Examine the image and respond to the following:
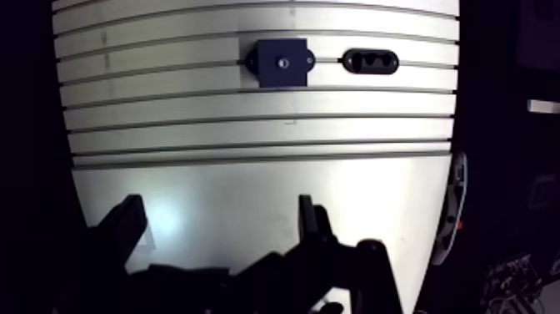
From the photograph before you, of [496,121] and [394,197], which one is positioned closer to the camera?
[394,197]

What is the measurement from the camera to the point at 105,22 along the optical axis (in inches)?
19.00

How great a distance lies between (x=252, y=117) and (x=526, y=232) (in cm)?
247.4

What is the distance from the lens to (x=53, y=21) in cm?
47.1

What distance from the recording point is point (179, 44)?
510mm

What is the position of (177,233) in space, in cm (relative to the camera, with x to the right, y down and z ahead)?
(-20.5, 14.0, 63.4)

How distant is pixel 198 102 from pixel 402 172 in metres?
0.410

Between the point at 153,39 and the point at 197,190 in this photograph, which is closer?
the point at 153,39

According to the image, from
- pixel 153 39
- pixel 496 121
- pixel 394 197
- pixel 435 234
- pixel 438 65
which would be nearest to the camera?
pixel 153 39

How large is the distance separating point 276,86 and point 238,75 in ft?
0.310

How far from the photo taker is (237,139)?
0.577m

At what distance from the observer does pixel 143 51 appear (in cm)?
51.0

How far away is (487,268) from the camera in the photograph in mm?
1928

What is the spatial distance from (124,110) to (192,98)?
137 mm

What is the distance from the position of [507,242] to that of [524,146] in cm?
76.3

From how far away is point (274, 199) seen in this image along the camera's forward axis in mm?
612

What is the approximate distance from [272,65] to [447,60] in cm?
34.9

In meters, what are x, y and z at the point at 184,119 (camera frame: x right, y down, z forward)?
(-0.167, -0.085, 0.560)

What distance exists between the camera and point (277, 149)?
1.929 feet

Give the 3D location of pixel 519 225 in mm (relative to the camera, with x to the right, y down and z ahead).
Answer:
(1835, 453, 1868)

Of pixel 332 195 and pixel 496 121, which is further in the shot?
pixel 496 121

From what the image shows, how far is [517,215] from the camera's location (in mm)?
1832

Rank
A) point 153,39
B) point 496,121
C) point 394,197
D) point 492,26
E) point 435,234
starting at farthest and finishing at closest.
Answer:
point 496,121 > point 492,26 > point 435,234 > point 394,197 > point 153,39
